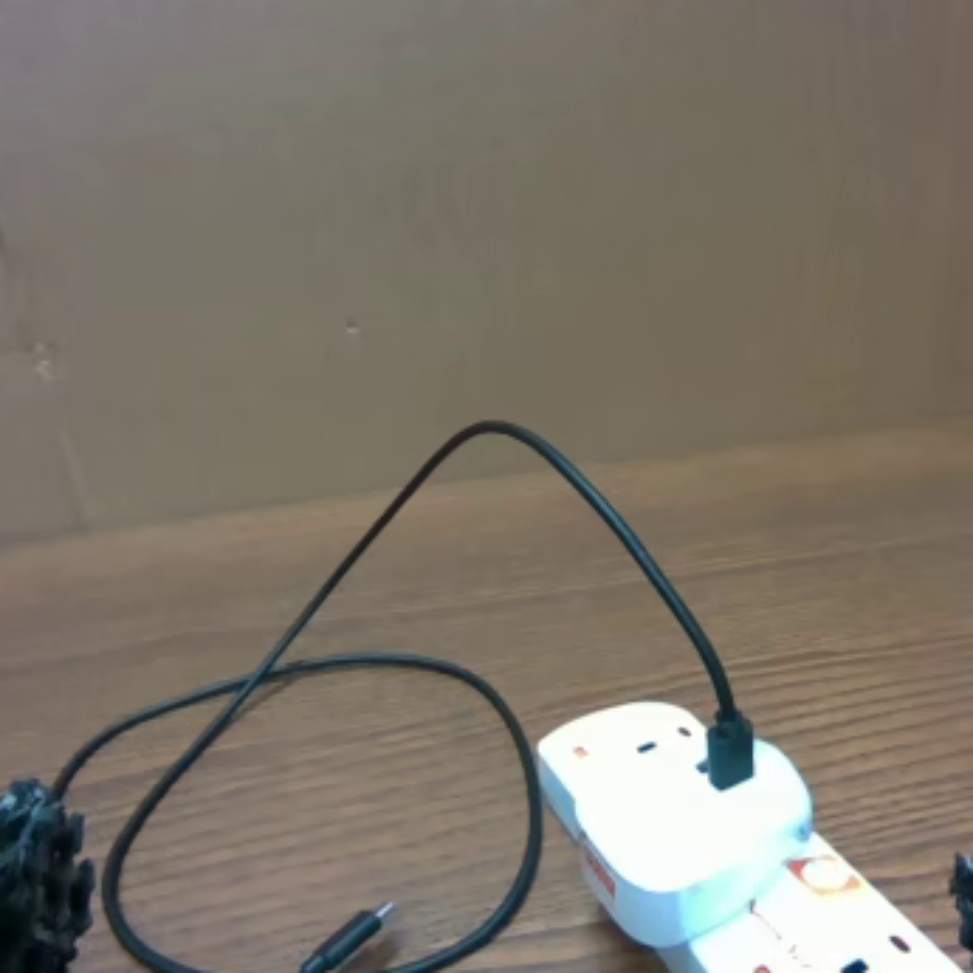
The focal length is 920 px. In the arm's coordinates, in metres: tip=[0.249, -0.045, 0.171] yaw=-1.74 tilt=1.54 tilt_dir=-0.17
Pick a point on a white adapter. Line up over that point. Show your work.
White adapter: pixel (683, 844)
Going straight down, the gripper lands: below the image
Gap right in the image ~ 0.030 m
Gap up in the image ~ 0.119 m
Image right, in the arm's axes = (cos(yaw), sin(yaw)) = (cos(-1.74), sin(-1.74)) = (-0.168, -0.986)
Image up, in the arm's axes = (-sin(yaw), cos(yaw)) = (0.986, -0.168)
Move = gap right * image right + gap up * image up = 0.030 * (-0.168, -0.986) + 0.119 * (0.986, -0.168) = (0.112, -0.050) m
New position = tip + move = (0.249, -0.045) + (0.112, -0.050) = (0.361, -0.095) m
Length of the move = sqrt(0.112**2 + (-0.050)**2) = 0.123 m
Lined up to begin with (within 0.02 m)? 0.123 >= 0.02, so no
